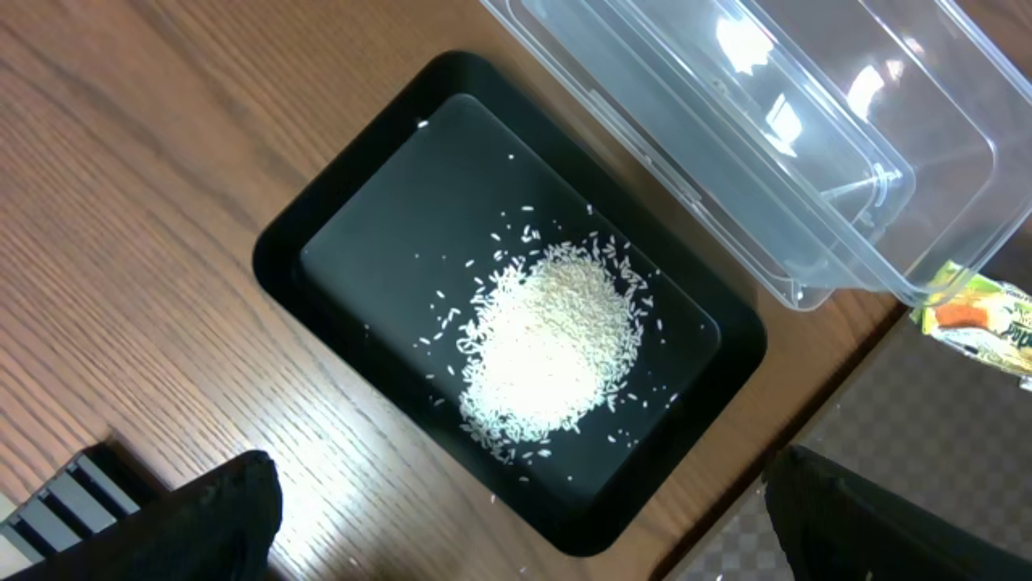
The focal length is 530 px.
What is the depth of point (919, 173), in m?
0.349
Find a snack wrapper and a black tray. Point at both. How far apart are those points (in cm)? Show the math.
Snack wrapper: pixel (979, 323), depth ≈ 35.9 cm
Black tray: pixel (460, 158), depth ≈ 34.8 cm
Offset across the image ≈ 37.5 cm
Depth offset = 35.9 − 34.8 = 1.1 cm
Straight-line distance = √(offset across the image² + depth offset²) = √(37.5² + 1.1²) = 37.5 cm
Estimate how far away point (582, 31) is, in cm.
32.1
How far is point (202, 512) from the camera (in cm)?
7.3
